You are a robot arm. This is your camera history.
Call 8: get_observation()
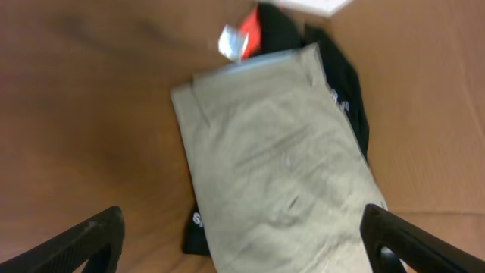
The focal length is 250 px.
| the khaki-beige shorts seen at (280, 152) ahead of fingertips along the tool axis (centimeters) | 20 |
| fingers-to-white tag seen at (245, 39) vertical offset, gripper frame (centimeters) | 5 up |
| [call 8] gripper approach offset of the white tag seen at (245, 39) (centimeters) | 30 |
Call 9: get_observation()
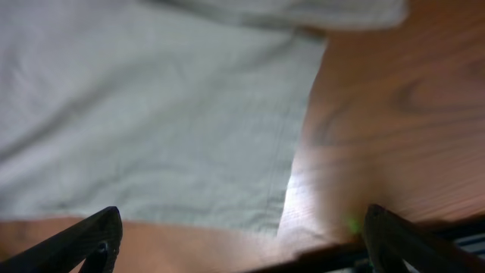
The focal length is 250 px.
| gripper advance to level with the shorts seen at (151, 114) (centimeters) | 19 |
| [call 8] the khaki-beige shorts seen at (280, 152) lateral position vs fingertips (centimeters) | 5 to the right |
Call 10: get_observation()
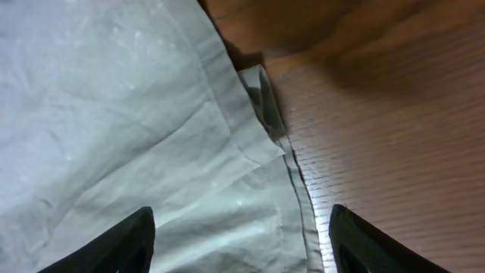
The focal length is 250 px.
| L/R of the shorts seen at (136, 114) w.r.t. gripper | left |
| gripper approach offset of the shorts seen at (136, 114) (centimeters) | 10 |
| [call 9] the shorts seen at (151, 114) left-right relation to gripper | left |
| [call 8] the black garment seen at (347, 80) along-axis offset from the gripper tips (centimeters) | 35 |
